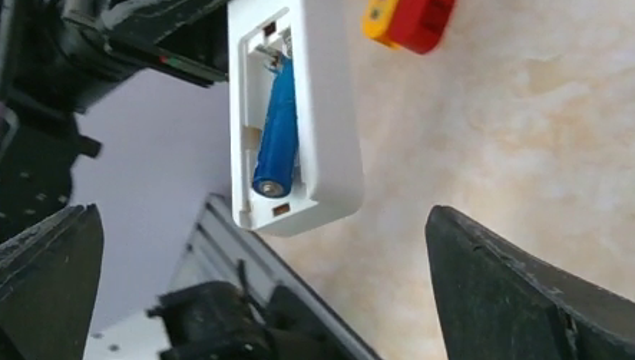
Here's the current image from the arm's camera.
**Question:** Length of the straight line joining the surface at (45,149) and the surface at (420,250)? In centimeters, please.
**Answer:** 29.3 cm

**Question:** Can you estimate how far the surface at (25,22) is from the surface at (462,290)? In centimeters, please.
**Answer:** 24.6 cm

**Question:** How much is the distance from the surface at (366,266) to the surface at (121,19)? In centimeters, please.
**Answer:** 36.7 cm

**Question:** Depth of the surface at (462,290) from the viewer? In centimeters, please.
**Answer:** 12.6 cm

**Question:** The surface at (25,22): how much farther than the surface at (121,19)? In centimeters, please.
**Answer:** 7.5 cm

